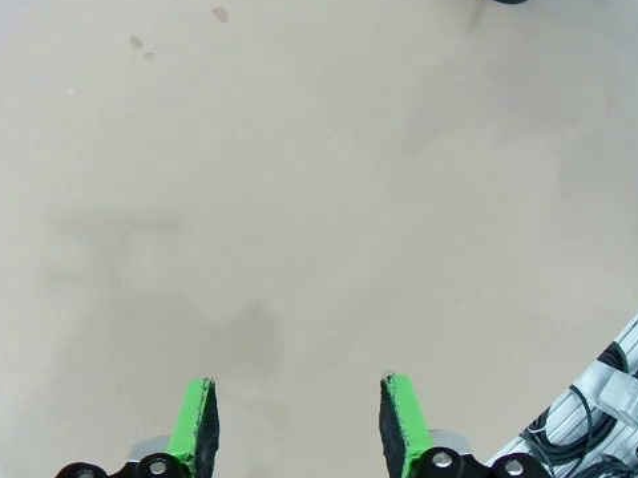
<question>What distance is point column 351, row 1 from the camera at?</question>
<answer>0.308 m.</answer>
<question>How far from the camera would you say point column 189, row 32 is?</question>
<answer>Depth: 0.291 m.</answer>
<question>Compute the depth of point column 340, row 248 in camera coordinates.</question>
<answer>Roughly 0.326 m from the viewpoint.</answer>
<question>Which one is closer to the lens, point column 293, row 461 or point column 103, row 185, in this image?</question>
<answer>Point column 103, row 185 sits closer.</answer>
<question>please estimate depth for point column 542, row 182</question>
<answer>About 0.351 m.</answer>
<question>Checking: how far is point column 542, row 182 from point column 340, row 248?</question>
<answer>~0.172 m</answer>
<question>the depth at point column 350, row 284?</question>
<answer>Maybe 0.330 m.</answer>
